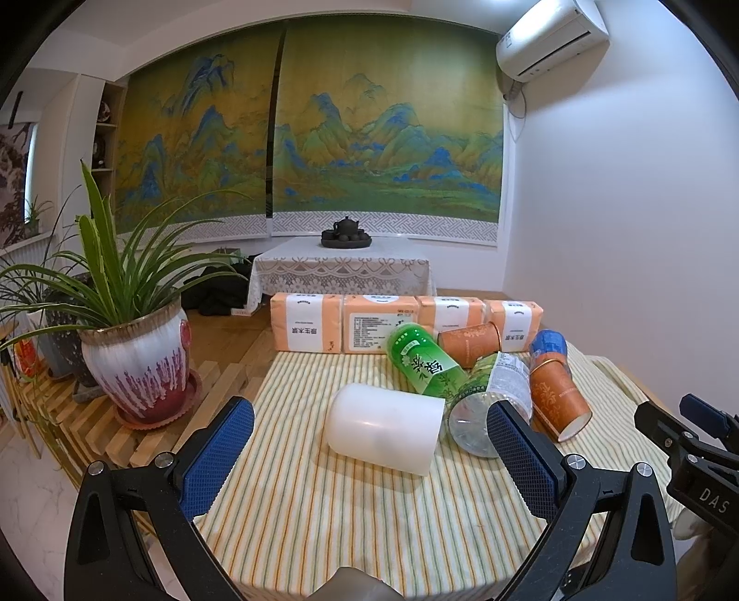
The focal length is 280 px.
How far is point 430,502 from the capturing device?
207 millimetres

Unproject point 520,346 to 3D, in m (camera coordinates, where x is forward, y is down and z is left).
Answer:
(0.450, 0.056, -0.264)

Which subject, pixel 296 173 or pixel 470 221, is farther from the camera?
pixel 470 221

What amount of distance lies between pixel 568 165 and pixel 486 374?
1.406 meters

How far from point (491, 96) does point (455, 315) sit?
184.4cm

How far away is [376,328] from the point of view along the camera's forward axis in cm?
42.8

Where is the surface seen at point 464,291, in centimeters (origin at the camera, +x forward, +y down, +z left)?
(183.8, -15.2, -63.2)

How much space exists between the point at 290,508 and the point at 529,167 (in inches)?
74.84

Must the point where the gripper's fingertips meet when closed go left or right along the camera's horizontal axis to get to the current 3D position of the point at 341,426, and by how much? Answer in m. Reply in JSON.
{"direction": "left", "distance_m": 0.025}

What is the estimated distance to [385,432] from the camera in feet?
0.707

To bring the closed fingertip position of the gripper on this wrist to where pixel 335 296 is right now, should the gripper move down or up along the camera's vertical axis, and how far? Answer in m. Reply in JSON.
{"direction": "up", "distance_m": 0.063}

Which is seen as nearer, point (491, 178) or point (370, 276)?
point (370, 276)

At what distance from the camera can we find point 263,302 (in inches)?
45.86

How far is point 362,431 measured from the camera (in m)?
0.221

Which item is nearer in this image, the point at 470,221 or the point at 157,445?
the point at 157,445

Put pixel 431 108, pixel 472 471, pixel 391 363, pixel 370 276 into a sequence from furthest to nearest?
pixel 431 108, pixel 370 276, pixel 391 363, pixel 472 471

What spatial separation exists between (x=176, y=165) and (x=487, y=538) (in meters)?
2.329

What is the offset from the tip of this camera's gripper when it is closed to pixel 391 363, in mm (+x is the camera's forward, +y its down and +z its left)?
(294, 39, -31)

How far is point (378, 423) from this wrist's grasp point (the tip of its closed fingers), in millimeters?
104

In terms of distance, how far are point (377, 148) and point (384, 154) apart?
0.056 metres

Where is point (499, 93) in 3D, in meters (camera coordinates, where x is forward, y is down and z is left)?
(1.332, -1.490, -0.863)

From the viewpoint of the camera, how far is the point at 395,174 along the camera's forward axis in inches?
62.65

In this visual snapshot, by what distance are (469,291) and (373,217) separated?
0.807 m

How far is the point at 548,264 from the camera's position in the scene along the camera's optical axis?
1.310m

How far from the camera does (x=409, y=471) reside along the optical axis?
216 millimetres

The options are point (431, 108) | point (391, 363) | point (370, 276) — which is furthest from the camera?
point (431, 108)

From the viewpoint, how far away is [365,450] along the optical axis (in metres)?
0.221
